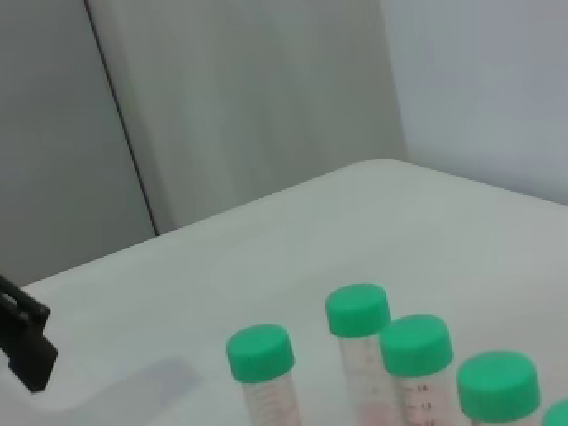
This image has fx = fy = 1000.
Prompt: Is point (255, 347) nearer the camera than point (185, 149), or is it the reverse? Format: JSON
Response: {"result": "point (255, 347)"}

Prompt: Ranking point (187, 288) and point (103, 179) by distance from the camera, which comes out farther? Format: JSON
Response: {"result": "point (103, 179)"}

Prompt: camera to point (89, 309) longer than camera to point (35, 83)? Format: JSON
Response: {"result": false}

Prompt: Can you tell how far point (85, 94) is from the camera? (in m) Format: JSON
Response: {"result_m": 2.02}

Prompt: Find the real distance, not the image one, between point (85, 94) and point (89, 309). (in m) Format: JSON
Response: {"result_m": 1.35}

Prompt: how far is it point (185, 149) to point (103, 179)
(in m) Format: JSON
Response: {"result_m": 0.36}

